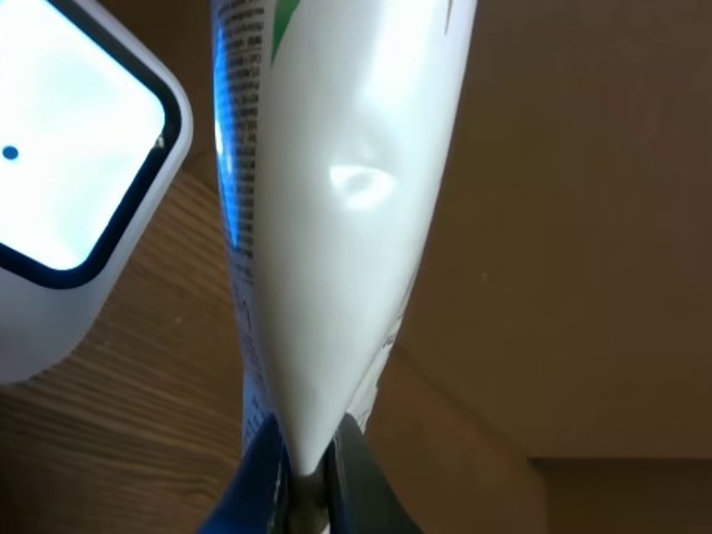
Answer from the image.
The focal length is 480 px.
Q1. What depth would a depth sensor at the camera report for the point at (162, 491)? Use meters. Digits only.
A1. 0.226

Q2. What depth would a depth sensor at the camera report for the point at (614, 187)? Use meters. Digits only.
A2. 0.308

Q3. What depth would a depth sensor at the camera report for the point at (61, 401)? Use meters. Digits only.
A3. 0.197

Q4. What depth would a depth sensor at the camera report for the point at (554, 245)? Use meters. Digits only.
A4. 0.356

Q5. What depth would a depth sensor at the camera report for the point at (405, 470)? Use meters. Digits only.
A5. 0.412

